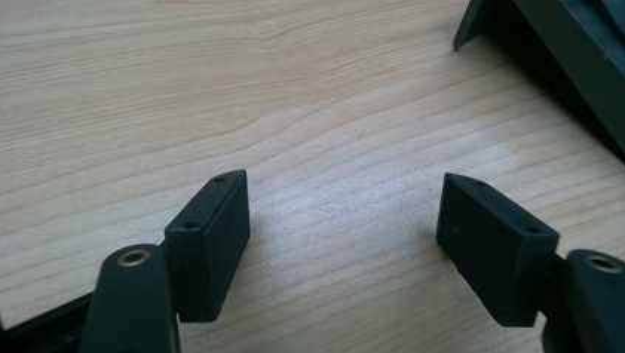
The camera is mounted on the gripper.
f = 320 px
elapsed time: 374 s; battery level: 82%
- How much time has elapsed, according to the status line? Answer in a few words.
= 374 seconds
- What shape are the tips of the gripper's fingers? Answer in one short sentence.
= They are blocky, with flat sides and angular edges.
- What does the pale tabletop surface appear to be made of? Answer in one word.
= Wood
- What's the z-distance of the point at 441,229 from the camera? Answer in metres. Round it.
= 0.10
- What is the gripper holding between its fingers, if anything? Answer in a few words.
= Nothing, it is empty.
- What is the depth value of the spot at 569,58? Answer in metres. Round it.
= 0.12
